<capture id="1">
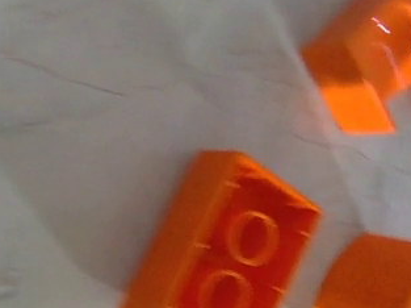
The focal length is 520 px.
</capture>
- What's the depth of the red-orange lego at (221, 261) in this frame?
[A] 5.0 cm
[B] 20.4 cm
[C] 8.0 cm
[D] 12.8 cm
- [D]
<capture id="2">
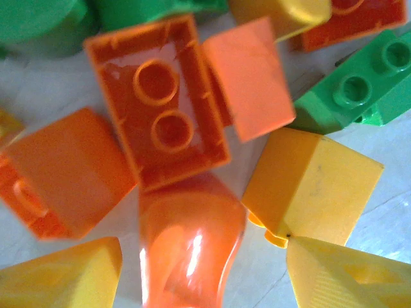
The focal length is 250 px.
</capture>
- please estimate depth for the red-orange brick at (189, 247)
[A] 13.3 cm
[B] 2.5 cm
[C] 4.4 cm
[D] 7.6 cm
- [D]
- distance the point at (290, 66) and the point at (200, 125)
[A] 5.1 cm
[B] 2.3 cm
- [A]
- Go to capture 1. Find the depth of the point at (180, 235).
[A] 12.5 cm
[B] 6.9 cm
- [A]
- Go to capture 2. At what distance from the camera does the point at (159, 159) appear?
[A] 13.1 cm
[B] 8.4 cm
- [B]
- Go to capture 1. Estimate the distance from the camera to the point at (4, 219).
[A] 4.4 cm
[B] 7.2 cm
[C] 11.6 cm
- [C]
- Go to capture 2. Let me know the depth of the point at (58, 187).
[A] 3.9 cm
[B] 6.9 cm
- [B]
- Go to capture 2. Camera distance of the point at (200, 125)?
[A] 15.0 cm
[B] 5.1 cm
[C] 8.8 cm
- [C]
